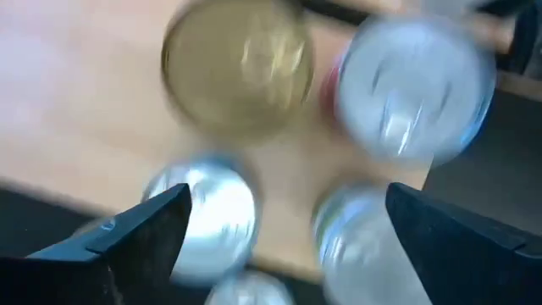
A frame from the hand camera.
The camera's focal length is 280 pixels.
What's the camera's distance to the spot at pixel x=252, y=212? 19.3 centimeters
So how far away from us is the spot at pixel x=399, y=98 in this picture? 15.9 centimeters
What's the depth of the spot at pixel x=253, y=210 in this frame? 19.3 centimeters
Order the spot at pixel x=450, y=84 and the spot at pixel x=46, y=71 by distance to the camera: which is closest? The spot at pixel x=450, y=84
